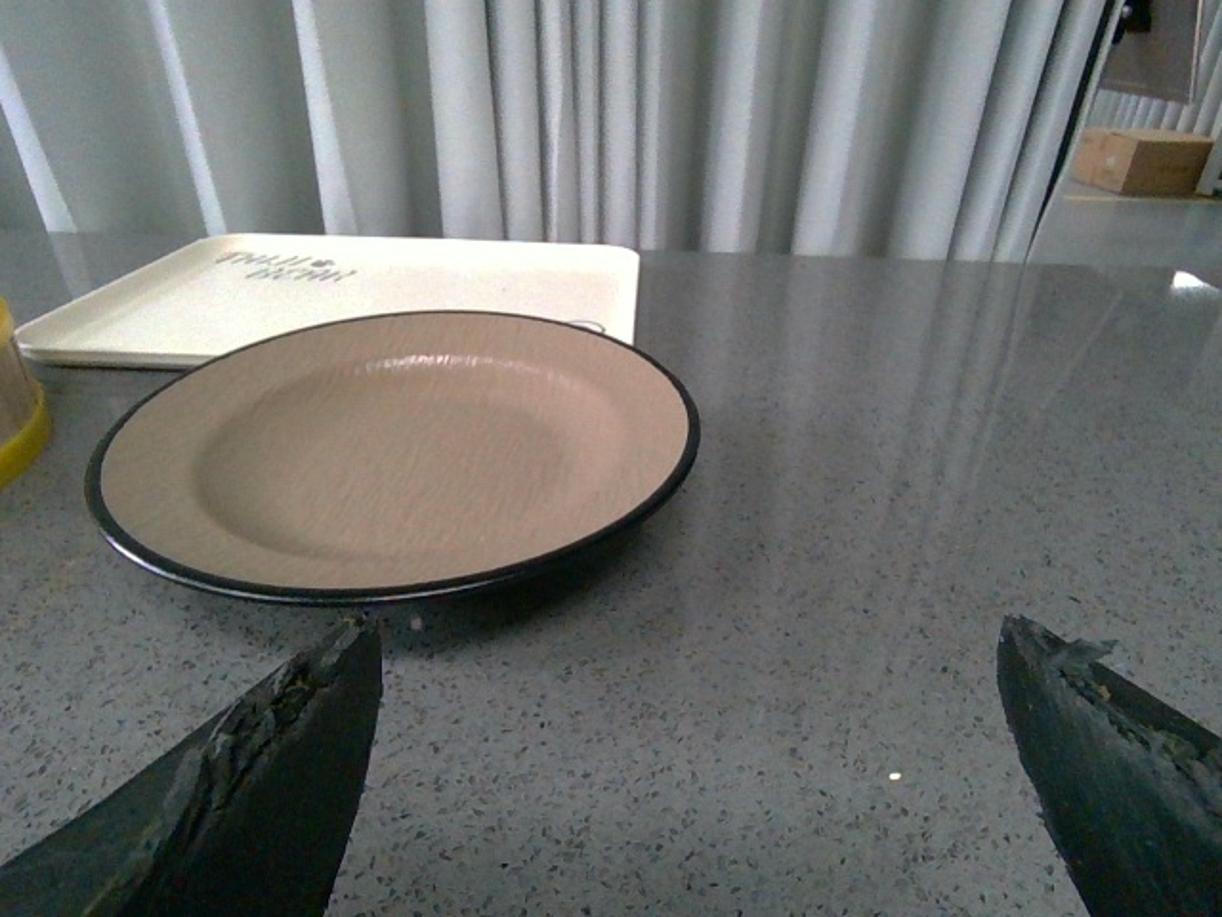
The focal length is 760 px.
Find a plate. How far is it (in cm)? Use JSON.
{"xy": [417, 453], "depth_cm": 33.8}
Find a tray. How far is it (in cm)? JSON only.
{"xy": [222, 295], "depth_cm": 59.2}
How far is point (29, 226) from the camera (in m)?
0.78
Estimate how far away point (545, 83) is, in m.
0.65
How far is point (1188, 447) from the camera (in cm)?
40.3
